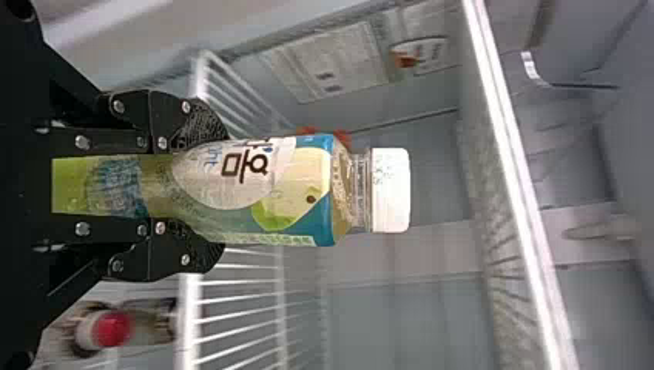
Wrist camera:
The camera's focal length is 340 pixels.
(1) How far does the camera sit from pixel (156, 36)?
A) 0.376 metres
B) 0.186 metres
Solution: A)
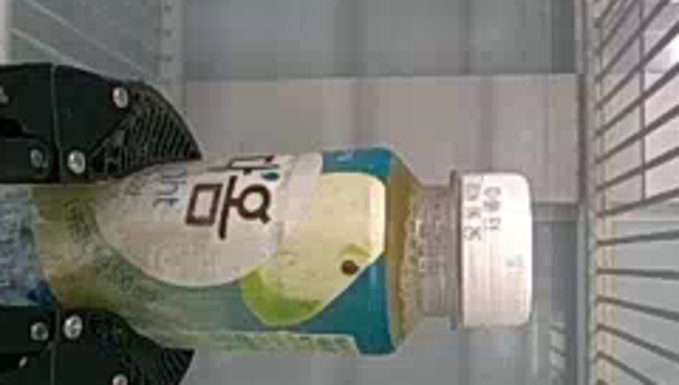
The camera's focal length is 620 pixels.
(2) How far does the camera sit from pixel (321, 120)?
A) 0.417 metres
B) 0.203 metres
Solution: A)
